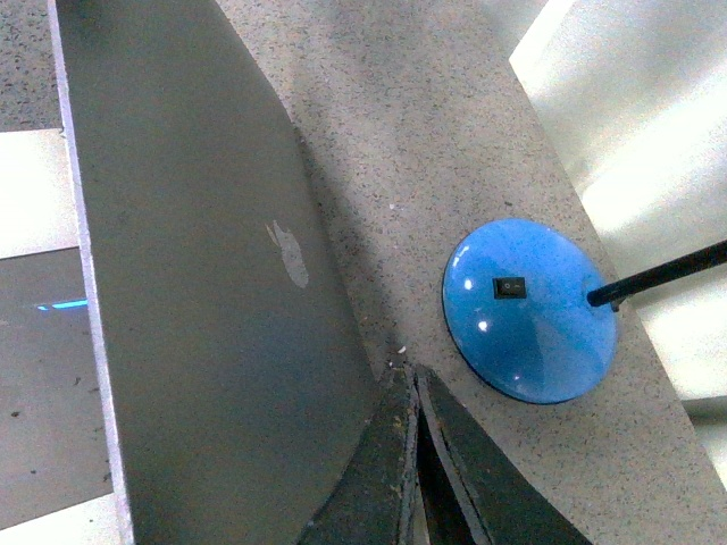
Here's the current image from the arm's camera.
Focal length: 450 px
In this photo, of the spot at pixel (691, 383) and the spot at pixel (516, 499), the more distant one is the spot at pixel (691, 383).
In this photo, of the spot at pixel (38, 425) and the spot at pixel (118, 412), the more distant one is the spot at pixel (38, 425).
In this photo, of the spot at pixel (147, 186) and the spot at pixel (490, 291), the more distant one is the spot at pixel (490, 291).
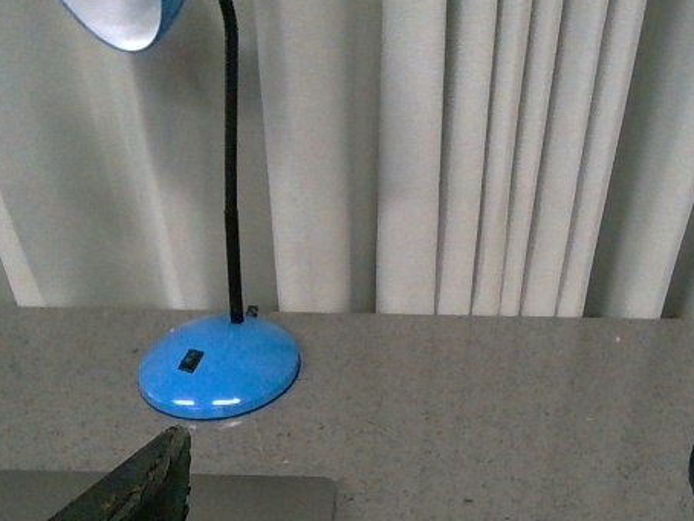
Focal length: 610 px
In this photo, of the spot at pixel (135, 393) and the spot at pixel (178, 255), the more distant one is the spot at pixel (178, 255).
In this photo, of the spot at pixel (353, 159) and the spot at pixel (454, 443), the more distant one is the spot at pixel (353, 159).
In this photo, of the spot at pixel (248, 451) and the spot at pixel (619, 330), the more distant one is the spot at pixel (619, 330).
